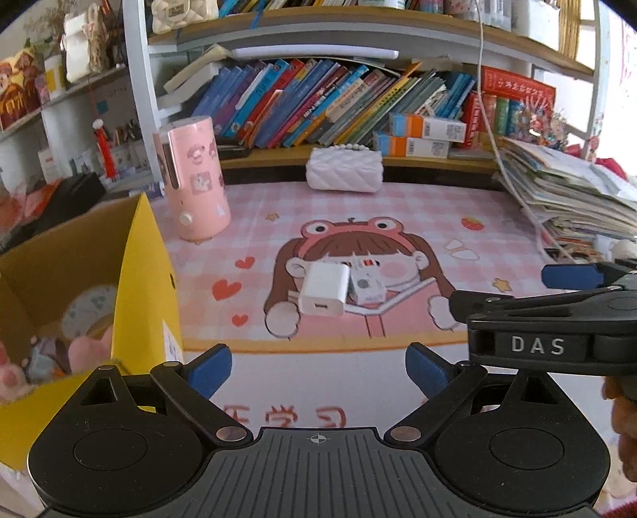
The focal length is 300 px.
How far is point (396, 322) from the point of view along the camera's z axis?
10.66 inches

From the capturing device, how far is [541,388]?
0.070 meters

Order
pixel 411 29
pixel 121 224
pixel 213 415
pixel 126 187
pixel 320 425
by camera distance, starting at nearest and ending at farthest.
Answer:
pixel 213 415 → pixel 320 425 → pixel 121 224 → pixel 411 29 → pixel 126 187

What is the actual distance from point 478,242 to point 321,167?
25.9 centimetres

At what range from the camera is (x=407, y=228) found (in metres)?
0.395

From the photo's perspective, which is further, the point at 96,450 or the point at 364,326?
the point at 364,326

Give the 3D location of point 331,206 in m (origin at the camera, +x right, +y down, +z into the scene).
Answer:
(0.017, -0.105, 0.446)

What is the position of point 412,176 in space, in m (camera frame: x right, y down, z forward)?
(0.176, -0.188, 0.526)

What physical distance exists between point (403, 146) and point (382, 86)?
0.131 metres

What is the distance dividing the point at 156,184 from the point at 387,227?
439mm

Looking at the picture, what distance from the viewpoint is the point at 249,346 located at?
25.5 cm

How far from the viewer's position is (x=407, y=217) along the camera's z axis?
16.43 inches

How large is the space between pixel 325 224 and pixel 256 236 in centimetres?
9.7

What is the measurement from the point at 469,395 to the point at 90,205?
0.773 meters

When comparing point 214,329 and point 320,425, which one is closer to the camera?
point 320,425

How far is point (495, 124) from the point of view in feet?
1.773

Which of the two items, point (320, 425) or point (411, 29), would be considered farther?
point (411, 29)

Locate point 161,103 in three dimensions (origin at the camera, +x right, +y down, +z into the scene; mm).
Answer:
(-313, -337, 451)

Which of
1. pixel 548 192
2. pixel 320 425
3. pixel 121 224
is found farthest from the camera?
pixel 548 192

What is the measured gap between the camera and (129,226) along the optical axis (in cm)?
26.0

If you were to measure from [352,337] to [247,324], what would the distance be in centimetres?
10.0

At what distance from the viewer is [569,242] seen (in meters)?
0.343

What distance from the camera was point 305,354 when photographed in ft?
0.815
